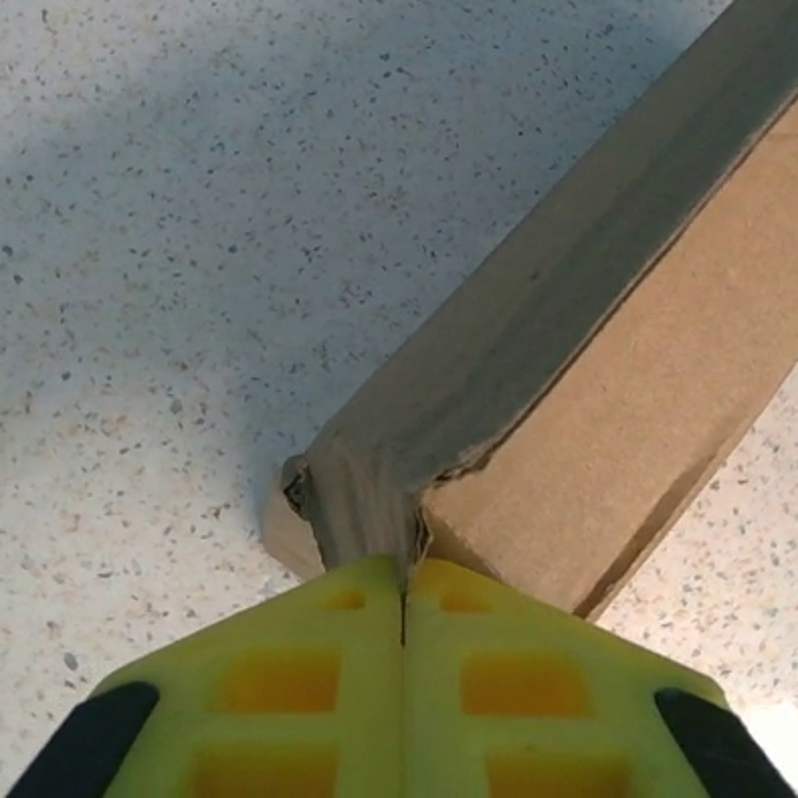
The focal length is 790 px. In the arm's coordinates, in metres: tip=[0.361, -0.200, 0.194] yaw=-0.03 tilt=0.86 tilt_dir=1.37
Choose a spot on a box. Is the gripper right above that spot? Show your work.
Box: at (718, 293)
Where the gripper would land: (301, 611)
Offset right in the picture ≈ 0.055 m
Offset up in the picture ≈ 0.048 m
Picture right, in the arm's axes = (cos(yaw), sin(yaw)) = (cos(-0.03), sin(-0.03)) = (1.000, -0.030)
Picture up, in the arm's axes = (-sin(yaw), cos(yaw)) = (0.030, 1.000)
Move = offset right × picture right + offset up × picture up = 0.055 × (1.000, -0.030) + 0.048 × (0.030, 1.000) = (0.056, 0.046) m
Target = tip + move = (0.361, -0.200) + (0.056, 0.046) = (0.417, -0.154) m
Distance to move = √(0.056² + 0.046²) = 0.072 m
Lined up (within 0.02 m)? 0.072 ≥ 0.02, so no
